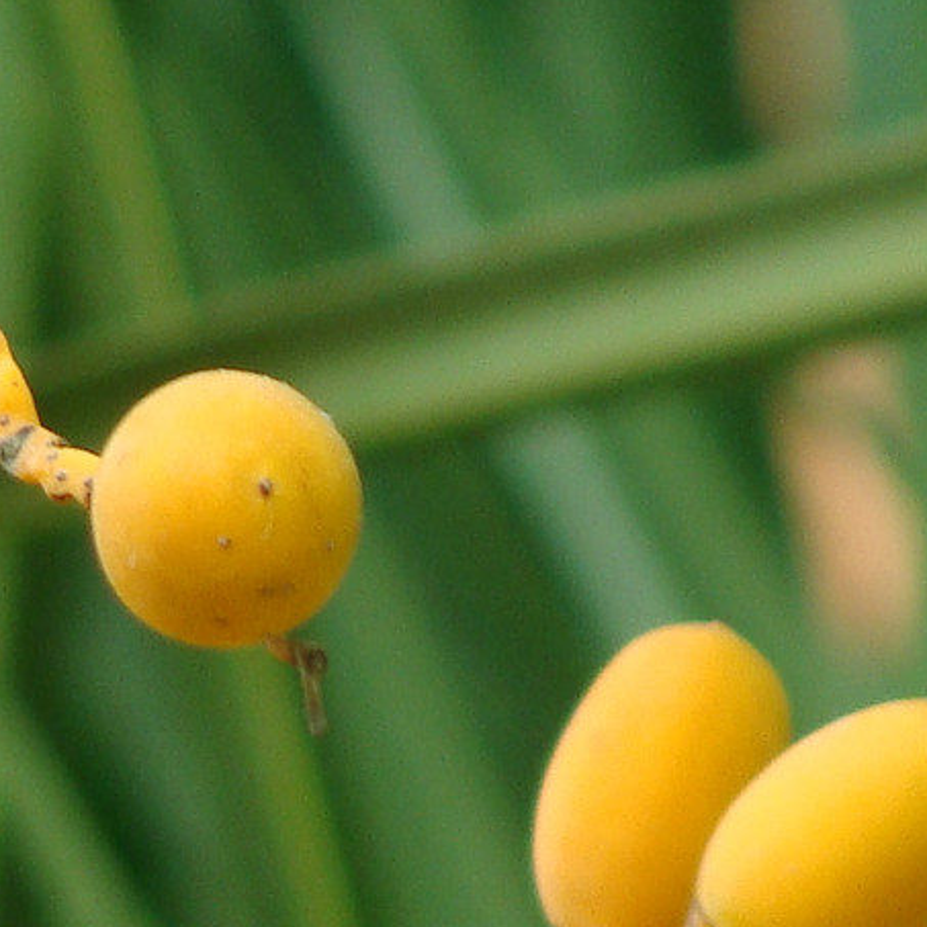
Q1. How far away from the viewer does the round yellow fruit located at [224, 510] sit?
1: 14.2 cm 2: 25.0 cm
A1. 2

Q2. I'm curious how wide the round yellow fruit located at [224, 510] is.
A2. 1.7 cm

